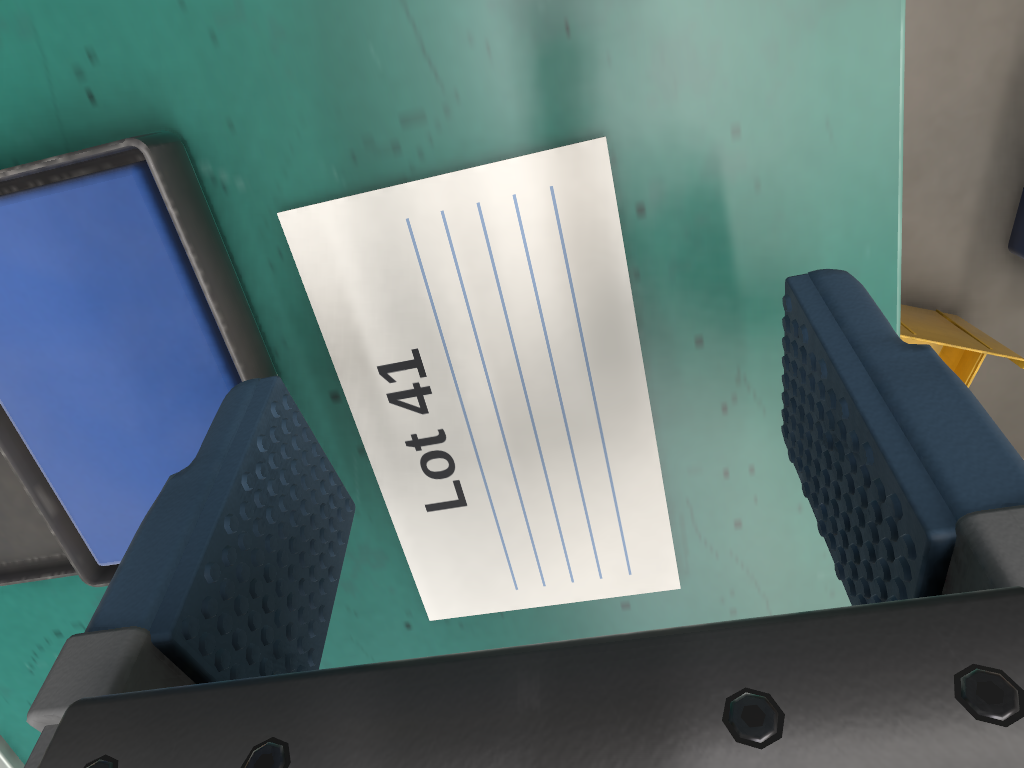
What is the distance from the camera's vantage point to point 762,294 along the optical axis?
0.164 metres

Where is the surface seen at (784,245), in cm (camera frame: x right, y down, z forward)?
(6.2, -3.1, 15.9)

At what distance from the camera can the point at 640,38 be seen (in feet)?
0.465

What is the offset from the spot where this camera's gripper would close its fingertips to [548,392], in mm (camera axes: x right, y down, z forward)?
(4, -2, 45)

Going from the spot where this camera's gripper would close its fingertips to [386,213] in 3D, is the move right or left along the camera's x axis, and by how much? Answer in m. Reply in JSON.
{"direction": "left", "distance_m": 0.034}

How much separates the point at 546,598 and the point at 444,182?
0.122m

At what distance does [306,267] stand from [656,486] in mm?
105

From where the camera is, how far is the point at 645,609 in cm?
20.9

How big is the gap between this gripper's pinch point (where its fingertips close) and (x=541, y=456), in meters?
0.056

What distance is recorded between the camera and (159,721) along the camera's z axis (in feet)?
0.228

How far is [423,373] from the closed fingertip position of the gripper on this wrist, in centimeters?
5.3

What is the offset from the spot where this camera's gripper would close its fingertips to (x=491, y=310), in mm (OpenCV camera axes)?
(-10, -22, 36)

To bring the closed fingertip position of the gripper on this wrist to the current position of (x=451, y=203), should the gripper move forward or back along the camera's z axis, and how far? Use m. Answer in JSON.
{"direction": "forward", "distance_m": 0.026}

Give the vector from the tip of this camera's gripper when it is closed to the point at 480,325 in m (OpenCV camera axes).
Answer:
(-0.013, -0.018, 0.038)

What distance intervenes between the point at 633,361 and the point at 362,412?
7.1 cm

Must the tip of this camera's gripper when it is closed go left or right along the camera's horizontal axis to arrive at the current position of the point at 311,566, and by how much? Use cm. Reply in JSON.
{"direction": "left", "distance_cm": 4.1}

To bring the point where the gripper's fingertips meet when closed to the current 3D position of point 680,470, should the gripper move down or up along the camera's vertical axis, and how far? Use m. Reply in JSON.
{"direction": "down", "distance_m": 0.019}

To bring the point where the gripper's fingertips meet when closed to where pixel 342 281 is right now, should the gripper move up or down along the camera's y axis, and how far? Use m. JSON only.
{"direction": "up", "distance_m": 0.029}

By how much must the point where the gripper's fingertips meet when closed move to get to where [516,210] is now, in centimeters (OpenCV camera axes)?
(-0.4, -4.3, 2.5)

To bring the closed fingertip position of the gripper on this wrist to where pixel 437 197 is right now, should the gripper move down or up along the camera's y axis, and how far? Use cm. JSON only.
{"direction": "up", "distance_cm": 4.6}
